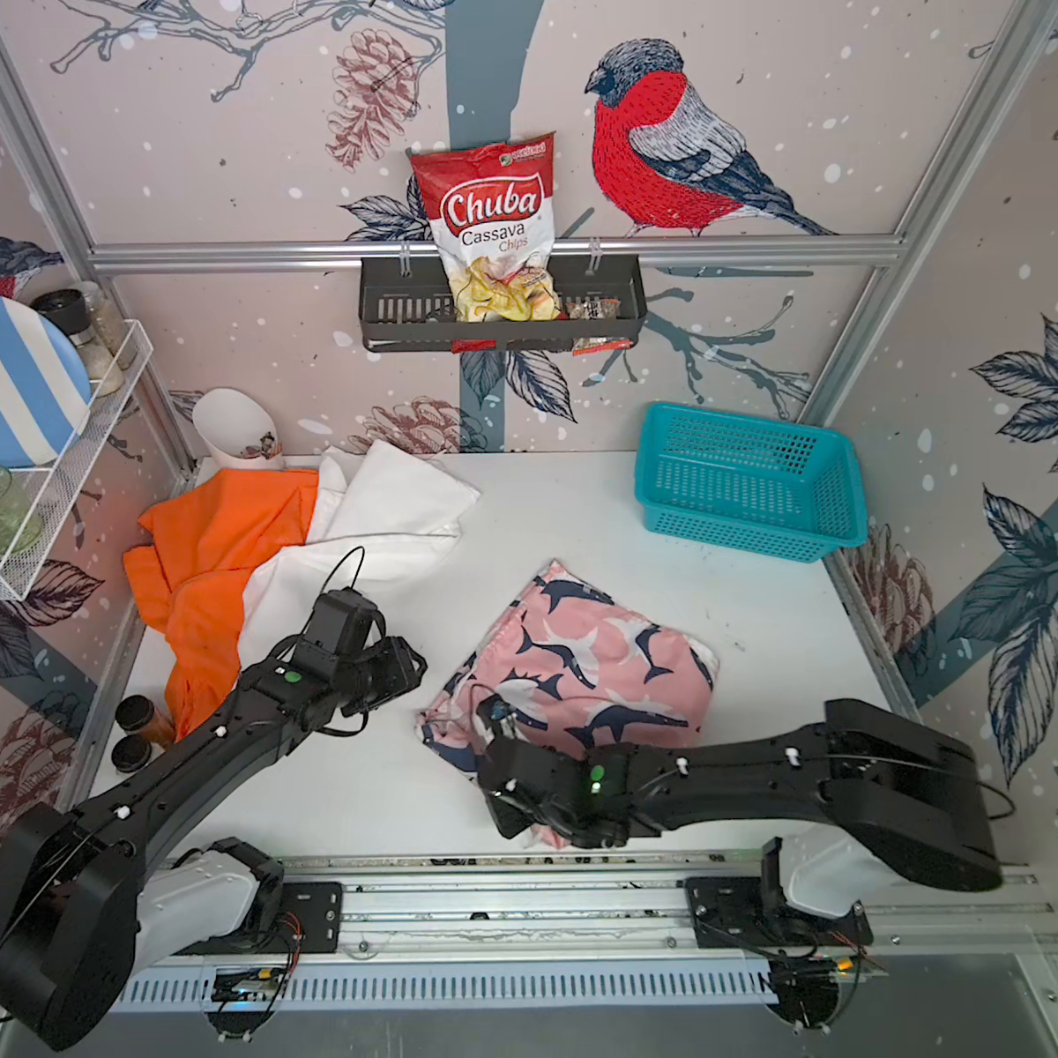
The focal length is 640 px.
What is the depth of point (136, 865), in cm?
41.7
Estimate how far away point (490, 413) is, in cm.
122.5
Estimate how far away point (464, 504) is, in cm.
115.2
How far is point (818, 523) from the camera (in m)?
1.10
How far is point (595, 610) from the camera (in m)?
1.01
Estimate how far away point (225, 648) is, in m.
0.95
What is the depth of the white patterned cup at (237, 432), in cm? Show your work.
Edges: (213, 456), (261, 408)
Actual size ≈ 12.1 cm
Size in the image = √((261 − 213)² + (456 − 408)²) = 68 px
Depth = focal length × actual size ÷ size in the image = 640 × 12.1 ÷ 68 = 113.9 cm
